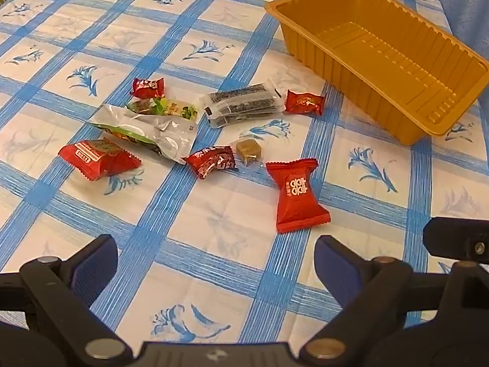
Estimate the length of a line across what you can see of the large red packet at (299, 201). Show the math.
Physical size ≈ 6.2 cm
Edges: (293, 162), (304, 228)
Size in the image = sqrt((304 - 293)^2 + (228 - 162)^2) = 67 px
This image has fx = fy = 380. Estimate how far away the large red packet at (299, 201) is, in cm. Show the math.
Depth = focal length * physical size / size in the image = 380 * 6.2 / 67 = 35.2 cm
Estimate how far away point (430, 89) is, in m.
0.468
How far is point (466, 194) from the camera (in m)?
0.357
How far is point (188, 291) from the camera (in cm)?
28.9
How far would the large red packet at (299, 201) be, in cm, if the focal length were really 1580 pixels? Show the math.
Depth = focal length * physical size / size in the image = 1580 * 6.2 / 67 = 146.2 cm
